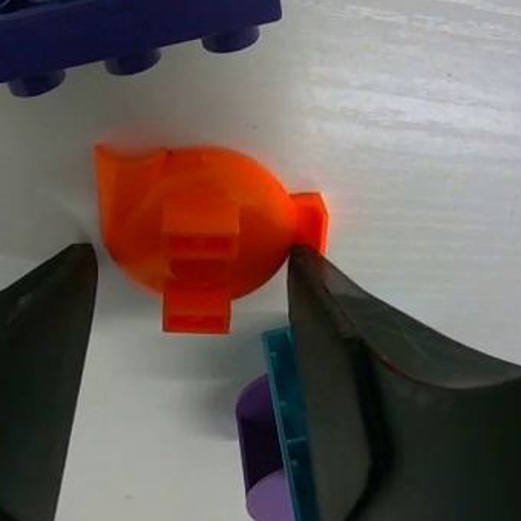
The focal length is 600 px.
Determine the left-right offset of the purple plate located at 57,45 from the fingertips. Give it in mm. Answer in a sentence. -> The left-right offset of the purple plate located at 57,45 with respect to the end effector is 16 millimetres to the left.
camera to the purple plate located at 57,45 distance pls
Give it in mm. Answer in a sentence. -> From the viewpoint of this photo, the purple plate located at 57,45 is 86 millimetres away.
